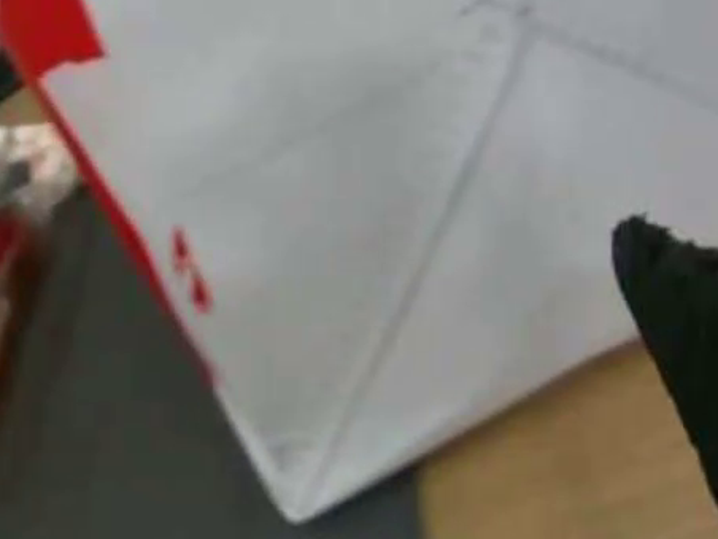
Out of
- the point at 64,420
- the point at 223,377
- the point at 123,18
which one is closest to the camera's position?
the point at 123,18

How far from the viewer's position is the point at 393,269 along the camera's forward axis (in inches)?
8.68

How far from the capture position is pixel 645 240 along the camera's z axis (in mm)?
123

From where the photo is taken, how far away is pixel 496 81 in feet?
0.661

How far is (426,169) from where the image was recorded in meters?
0.209

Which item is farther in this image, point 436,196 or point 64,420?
point 64,420

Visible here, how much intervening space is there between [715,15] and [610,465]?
0.311ft

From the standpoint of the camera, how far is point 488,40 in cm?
19.7

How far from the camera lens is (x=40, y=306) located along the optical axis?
15.81 inches

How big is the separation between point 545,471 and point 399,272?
6.4cm

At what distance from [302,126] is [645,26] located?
3.39 inches

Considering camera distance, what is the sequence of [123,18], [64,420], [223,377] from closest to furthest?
[123,18] → [223,377] → [64,420]

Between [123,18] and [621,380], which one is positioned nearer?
[123,18]

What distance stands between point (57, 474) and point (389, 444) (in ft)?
0.502

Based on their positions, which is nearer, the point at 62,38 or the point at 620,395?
the point at 62,38

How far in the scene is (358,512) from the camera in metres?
0.255

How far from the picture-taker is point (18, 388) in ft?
1.192

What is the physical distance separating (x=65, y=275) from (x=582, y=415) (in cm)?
28.0

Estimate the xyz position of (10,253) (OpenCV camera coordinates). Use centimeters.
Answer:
(-20.2, -0.7, 42.3)

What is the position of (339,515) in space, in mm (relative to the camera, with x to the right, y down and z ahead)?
(-7, 60, 257)

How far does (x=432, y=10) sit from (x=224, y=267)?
0.077m

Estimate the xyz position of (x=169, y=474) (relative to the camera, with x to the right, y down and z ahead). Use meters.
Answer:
(-0.073, 0.059, 0.293)

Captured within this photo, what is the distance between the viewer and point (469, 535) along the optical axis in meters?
0.237
